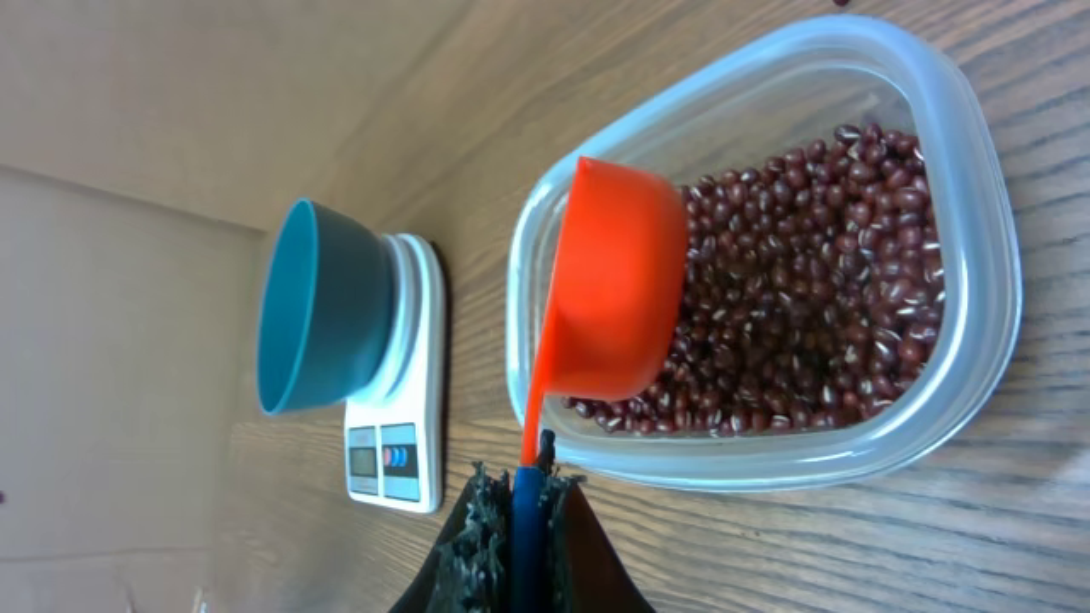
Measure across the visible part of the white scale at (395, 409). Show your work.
Physical size ≈ 20.9 cm
Opposite edges: (392, 506), (398, 235)
Size in the image = √((398 - 392)² + (506 - 235)²) = 271 px
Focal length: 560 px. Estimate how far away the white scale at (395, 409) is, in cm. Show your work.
Distance from the camera = focal length × physical size / size in the image = 560 × 20.9 / 271 = 43.2 cm
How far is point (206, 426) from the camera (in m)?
1.077
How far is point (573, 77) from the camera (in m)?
0.354
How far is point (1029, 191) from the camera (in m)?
0.159
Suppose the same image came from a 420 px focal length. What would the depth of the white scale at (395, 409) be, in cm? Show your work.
Distance from the camera = focal length × physical size / size in the image = 420 × 20.9 / 271 = 32.4 cm
